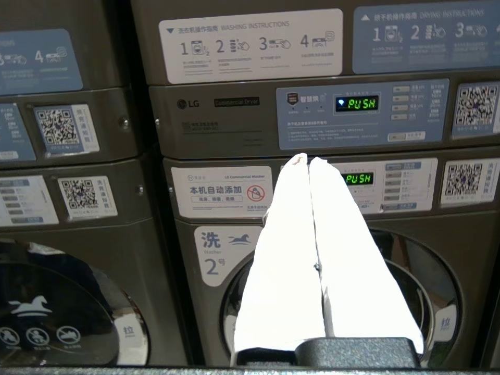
Switching this landscape shot to portrait by rotating it 90 degrees to the left, is the display below or above the QR-code sticker at [85, 190]?
above

Scanning sideways across the image, starting from which edge, left or right, would the display turn up sooner?
right

If the QR-code sticker at [85, 190] were pushed directly away from the centre of the photo, which way would it move in the image, left or right?
left

Treated as a south-up map, would the QR-code sticker at [85, 190] lie to the south of the QR code sticker at [55, 119]?
no

